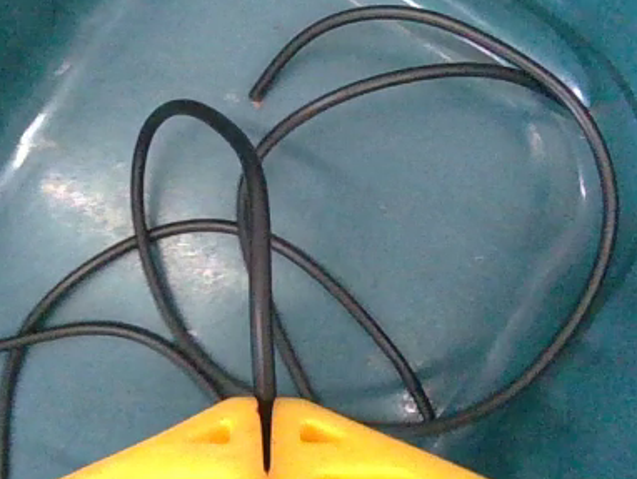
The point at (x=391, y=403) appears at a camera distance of 16.8 cm.
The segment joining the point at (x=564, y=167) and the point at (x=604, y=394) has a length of 5.6 cm.
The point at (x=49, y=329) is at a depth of 16.3 cm.
